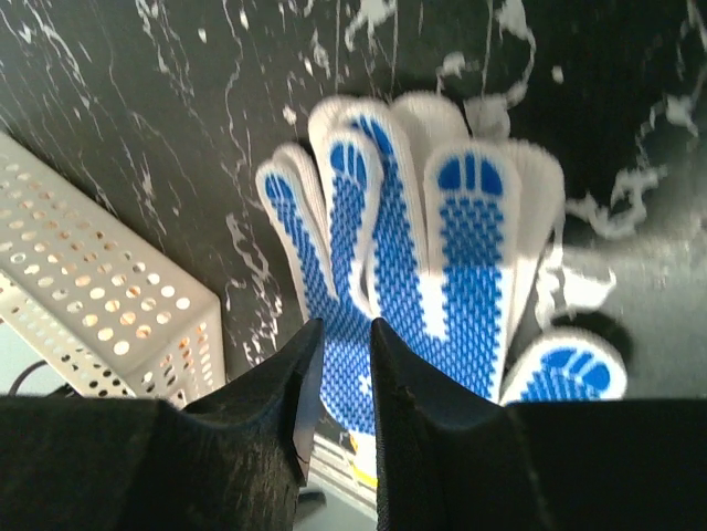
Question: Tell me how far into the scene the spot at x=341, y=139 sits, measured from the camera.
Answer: It's about 142 millimeters away.

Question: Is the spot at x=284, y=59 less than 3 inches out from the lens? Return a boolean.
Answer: false

